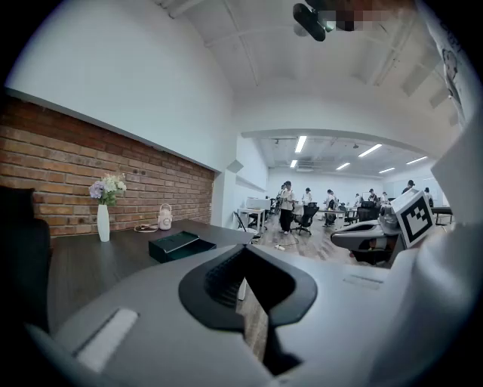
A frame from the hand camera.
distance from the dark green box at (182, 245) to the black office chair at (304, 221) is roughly 358.5 centimetres
